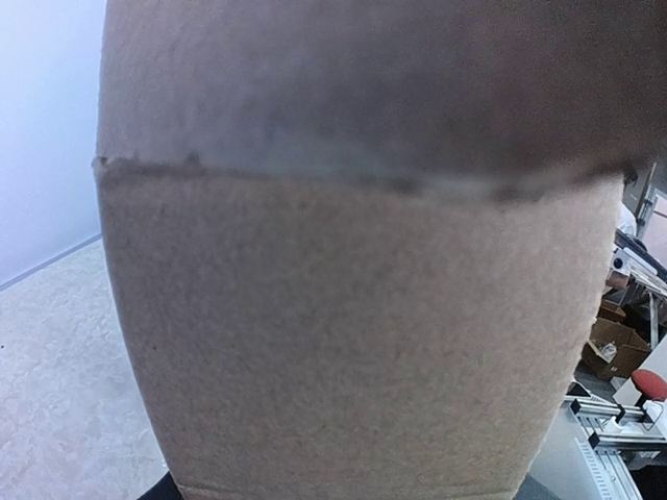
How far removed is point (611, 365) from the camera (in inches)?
94.70

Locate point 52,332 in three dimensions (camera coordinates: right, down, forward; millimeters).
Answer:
(-472, 137, 479)

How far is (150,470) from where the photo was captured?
0.348 meters

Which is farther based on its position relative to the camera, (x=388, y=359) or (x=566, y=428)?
(x=566, y=428)

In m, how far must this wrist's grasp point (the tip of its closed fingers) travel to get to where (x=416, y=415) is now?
0.049

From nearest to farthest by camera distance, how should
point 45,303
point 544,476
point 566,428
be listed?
1. point 544,476
2. point 45,303
3. point 566,428

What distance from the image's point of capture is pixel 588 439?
586mm

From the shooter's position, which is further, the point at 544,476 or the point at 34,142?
the point at 34,142

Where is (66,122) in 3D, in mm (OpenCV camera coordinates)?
(-578, -276, 612)

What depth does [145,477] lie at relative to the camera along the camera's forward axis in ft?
1.102

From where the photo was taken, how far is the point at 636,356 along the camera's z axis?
2333 millimetres

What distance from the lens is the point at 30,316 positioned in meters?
0.488

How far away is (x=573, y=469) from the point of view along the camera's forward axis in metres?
0.499

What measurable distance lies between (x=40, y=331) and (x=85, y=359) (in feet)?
0.372

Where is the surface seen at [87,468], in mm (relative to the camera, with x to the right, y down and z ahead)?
(-291, 256, 311)

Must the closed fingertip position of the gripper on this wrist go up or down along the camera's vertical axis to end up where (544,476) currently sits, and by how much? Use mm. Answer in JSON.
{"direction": "down", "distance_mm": 339}

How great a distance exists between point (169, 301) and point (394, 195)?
0.035 m

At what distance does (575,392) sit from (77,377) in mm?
1021

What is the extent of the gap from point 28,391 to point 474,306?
576mm

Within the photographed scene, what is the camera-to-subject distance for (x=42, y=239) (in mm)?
638

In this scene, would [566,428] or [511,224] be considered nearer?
[511,224]

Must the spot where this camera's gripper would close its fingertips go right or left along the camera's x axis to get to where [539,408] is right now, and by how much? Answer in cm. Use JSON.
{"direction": "right", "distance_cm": 3.3}

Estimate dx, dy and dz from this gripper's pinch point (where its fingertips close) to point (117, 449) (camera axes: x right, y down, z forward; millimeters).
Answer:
(-271, 196, 261)

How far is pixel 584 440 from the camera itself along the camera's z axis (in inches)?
22.91

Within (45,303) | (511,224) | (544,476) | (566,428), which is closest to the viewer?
(511,224)

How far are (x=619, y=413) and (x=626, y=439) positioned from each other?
4.14 inches

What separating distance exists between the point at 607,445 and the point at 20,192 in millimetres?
1322
